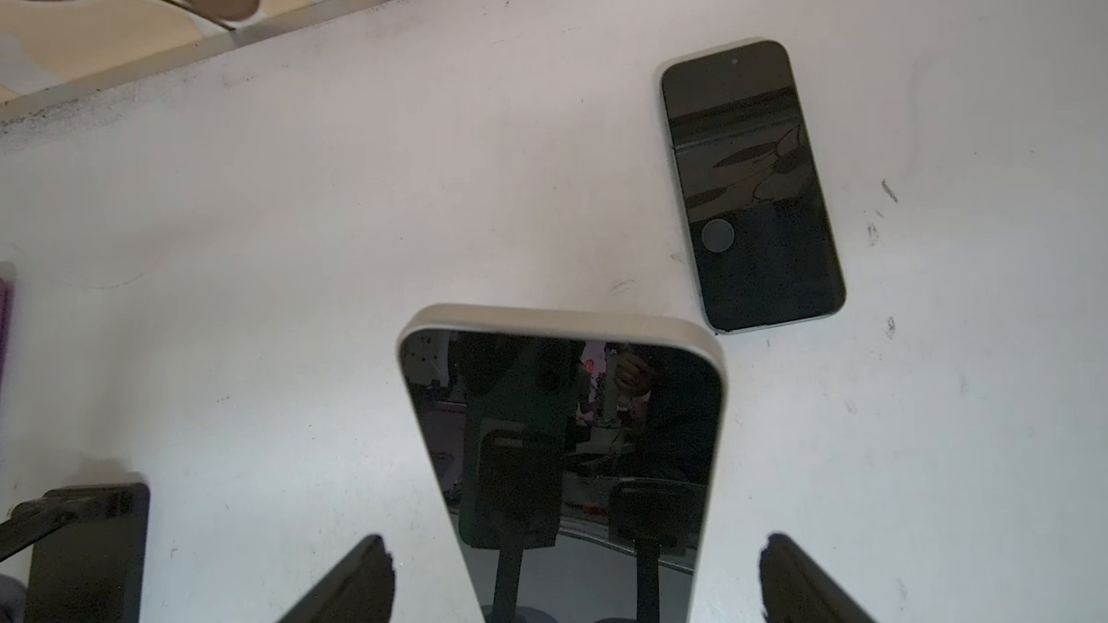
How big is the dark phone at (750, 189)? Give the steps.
Physical size ~ 15.2 cm
Edges: (721, 51), (779, 324)
Apparent size = sqrt((779 - 721)**2 + (324 - 51)**2) = 279 px
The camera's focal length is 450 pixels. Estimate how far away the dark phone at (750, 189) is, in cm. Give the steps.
Depth = focal length * physical size / apparent size = 450 * 15.2 / 279 = 24.5 cm
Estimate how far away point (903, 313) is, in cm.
23.4
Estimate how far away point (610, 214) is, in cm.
26.7
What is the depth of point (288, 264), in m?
0.294
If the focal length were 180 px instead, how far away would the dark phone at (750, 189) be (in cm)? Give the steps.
Depth = focal length * physical size / apparent size = 180 * 15.2 / 279 = 9.8 cm
